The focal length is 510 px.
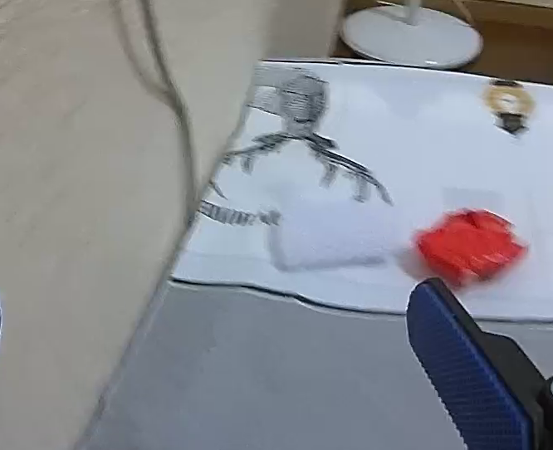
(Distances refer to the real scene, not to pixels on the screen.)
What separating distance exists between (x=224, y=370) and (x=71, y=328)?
104mm

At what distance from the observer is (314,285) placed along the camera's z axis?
36.9 centimetres

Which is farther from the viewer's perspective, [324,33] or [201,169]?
[324,33]

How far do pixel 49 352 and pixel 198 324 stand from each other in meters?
0.12

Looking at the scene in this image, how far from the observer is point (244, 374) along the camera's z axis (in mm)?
320

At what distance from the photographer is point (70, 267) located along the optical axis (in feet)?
0.84

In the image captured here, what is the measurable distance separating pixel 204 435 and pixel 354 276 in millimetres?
156

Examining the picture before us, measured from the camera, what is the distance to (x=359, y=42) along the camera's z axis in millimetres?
1257

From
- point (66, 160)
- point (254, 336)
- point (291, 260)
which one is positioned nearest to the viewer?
point (66, 160)

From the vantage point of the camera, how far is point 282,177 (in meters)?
0.45

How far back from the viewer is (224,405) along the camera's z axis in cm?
30.4

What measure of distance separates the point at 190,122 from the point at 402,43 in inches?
39.68

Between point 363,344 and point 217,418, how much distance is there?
0.10 m

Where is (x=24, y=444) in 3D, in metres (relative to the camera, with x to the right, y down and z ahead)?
(-0.127, 0.123, 0.231)

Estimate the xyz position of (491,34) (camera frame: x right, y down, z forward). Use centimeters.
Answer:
(65.9, -53.6, 135.8)

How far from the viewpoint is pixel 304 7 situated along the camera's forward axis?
82.4 centimetres

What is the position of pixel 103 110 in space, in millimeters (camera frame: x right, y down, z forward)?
(-94, -62, 263)

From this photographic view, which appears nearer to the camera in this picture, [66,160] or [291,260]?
[66,160]

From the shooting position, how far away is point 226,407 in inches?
11.96

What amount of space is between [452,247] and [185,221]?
211mm

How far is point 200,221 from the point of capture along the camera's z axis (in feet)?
1.36

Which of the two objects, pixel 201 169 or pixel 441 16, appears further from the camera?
pixel 441 16

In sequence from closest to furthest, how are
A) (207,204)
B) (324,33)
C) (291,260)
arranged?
(291,260), (207,204), (324,33)
